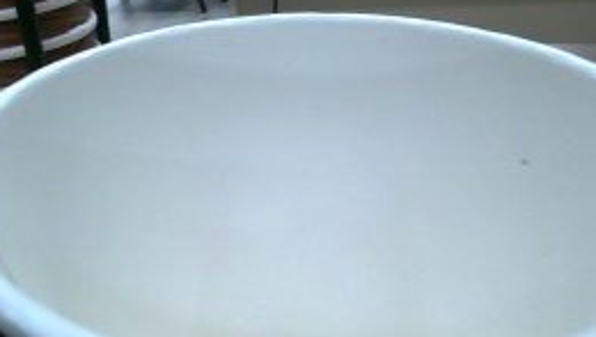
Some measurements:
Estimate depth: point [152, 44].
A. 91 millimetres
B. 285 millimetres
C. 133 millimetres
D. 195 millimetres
A. 91 millimetres
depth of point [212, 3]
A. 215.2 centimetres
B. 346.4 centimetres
B. 346.4 centimetres
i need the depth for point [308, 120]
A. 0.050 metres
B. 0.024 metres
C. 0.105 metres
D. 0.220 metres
C. 0.105 metres
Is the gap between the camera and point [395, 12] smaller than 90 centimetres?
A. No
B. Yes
A. No
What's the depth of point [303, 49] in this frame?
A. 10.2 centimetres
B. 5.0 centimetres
A. 10.2 centimetres
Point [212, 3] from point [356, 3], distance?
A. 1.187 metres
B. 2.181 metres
B. 2.181 metres
